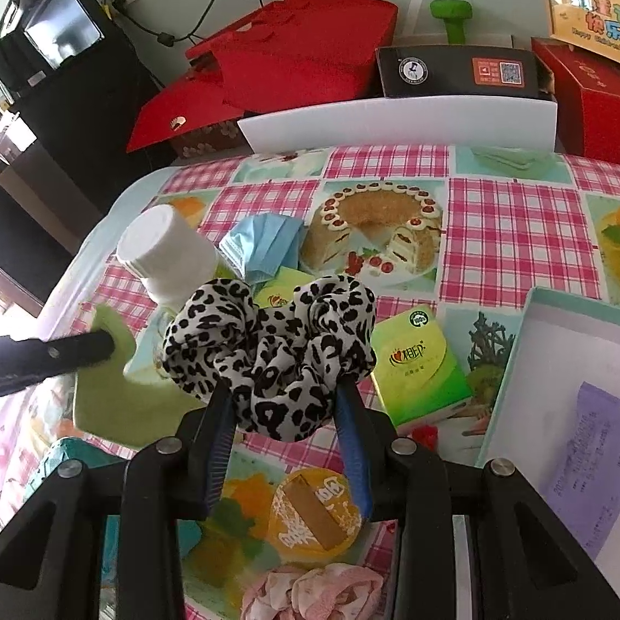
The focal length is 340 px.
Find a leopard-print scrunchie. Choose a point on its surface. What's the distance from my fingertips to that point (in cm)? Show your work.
Where the fingertips would meet: at (284, 386), depth ≈ 12.9 cm
Leopard-print scrunchie: at (283, 361), depth ≈ 11.4 cm
Forward = object depth - fingertip depth = 11.4 - 12.9 = -1.5 cm
Right of the fingertips ≈ -0.1 cm
Down from the fingertips ≈ -1.3 cm
Straight-line distance = √(forward² + right² + down²) = √((-1.5)² + (-0.1)² + (-1.3)²) = 2.0 cm
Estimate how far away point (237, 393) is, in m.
0.108
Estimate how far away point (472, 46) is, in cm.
23.2
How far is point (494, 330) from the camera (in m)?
0.177
